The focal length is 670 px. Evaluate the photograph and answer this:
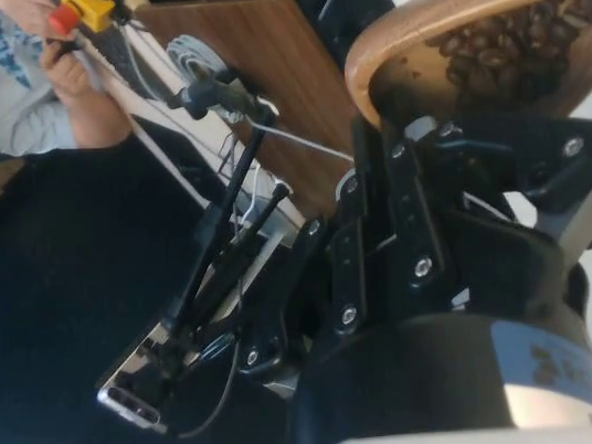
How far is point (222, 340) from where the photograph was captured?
912 mm

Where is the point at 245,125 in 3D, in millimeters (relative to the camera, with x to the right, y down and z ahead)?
(-80, -154, 1066)

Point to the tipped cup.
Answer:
(481,23)

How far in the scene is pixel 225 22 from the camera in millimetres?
823

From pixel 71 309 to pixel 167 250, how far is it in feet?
1.219

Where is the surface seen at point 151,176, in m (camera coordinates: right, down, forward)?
(-0.509, -0.162, 2.380)

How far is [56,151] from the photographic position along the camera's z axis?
5.940 feet

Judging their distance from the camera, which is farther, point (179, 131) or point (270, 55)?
point (179, 131)

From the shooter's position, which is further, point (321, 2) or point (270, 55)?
point (270, 55)

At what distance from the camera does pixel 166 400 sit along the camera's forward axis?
3.085 ft

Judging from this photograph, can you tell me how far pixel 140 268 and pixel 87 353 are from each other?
31.6cm

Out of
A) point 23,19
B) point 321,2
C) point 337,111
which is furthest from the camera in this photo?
point 23,19

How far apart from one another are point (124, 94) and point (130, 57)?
0.325 meters

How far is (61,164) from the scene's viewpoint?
3001mm

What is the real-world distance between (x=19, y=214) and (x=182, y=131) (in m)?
1.704

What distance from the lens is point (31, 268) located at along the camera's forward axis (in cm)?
251.4

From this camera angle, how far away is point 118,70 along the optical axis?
1.300 metres

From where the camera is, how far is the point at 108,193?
2.611 m
